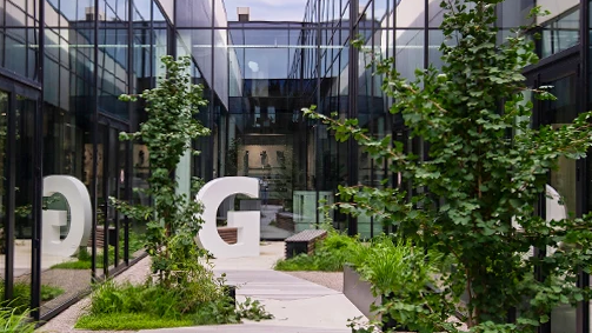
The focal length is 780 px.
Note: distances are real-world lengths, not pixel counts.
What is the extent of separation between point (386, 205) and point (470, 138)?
562 millimetres

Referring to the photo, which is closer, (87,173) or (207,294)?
(207,294)

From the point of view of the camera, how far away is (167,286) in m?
9.23

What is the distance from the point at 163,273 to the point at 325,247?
5964 mm

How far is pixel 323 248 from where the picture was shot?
14884 mm

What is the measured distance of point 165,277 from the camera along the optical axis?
9.49 meters

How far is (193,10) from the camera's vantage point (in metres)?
18.9

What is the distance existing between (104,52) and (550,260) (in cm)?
866

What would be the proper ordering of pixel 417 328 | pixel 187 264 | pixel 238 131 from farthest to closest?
pixel 238 131 > pixel 187 264 > pixel 417 328

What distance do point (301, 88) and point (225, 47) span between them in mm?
2146

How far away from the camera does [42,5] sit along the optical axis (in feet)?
27.5

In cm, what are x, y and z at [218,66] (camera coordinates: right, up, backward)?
(-191, 244, -1912)

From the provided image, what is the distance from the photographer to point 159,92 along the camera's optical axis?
32.0 ft

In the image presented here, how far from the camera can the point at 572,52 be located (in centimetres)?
595

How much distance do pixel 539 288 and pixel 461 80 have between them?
116cm

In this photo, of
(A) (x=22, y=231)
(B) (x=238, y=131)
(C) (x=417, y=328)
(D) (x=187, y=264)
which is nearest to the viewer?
(C) (x=417, y=328)

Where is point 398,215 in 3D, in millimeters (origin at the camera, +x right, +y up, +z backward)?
(545, -266, -4166)

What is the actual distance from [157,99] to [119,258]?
166 inches

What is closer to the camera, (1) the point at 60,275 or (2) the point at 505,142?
(2) the point at 505,142

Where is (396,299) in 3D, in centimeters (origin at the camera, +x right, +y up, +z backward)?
(56, -75, -434)

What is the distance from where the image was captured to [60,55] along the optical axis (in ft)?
30.3

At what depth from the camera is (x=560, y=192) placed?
6.14m

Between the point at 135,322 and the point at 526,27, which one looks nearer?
the point at 526,27
